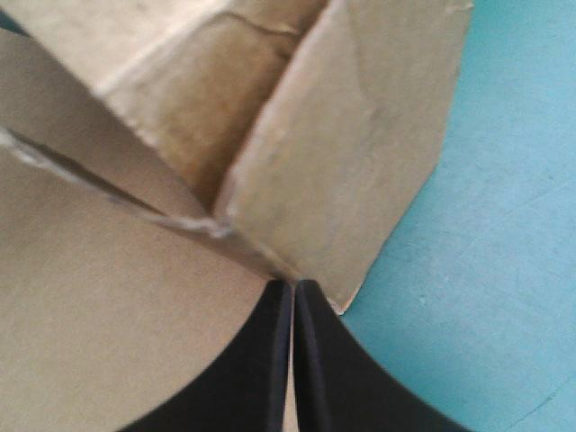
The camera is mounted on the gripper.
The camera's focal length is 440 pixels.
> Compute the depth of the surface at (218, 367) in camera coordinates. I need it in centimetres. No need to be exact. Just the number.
8
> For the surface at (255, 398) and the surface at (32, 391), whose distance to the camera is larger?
surface at (32, 391)
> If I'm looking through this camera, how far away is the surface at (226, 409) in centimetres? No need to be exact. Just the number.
6
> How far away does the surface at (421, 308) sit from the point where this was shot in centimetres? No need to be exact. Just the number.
23
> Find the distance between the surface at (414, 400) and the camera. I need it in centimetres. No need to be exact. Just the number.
7
